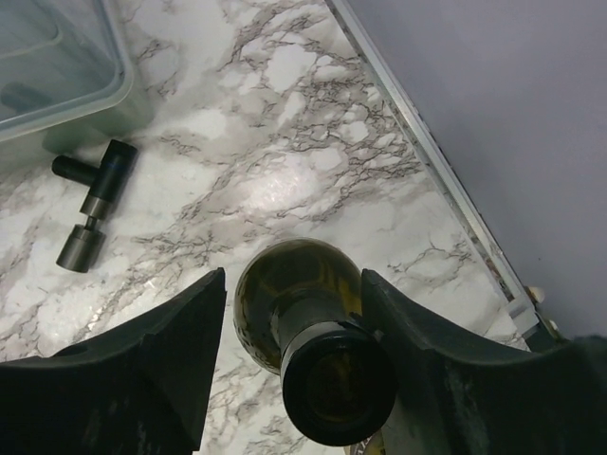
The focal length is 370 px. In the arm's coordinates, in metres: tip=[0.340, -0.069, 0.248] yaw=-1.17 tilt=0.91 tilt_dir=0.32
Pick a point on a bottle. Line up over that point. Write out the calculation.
Bottle: at (325, 364)
Going straight down, the gripper lands at: (288, 273)
Gap right in the image ≈ 0.005 m
Gap up in the image ≈ -0.016 m
Image right, in the arm's axes = (cos(yaw), sin(yaw)) = (cos(-1.17), sin(-1.17)) = (0.390, -0.921)
Image up, in the arm's axes = (-sin(yaw), cos(yaw)) = (0.921, 0.390)
Move = gap right · image right + gap up · image up = 0.005 · (0.390, -0.921) + (-0.016) · (0.921, 0.390) = (-0.013, -0.011) m
Target = tip + move = (0.340, -0.069) + (-0.013, -0.011) = (0.327, -0.080) m
Length of the move = √((-0.013)² + (-0.011)²) = 0.017 m
Lined up before moving (within 0.02 m)? 0.017 < 0.02, so yes
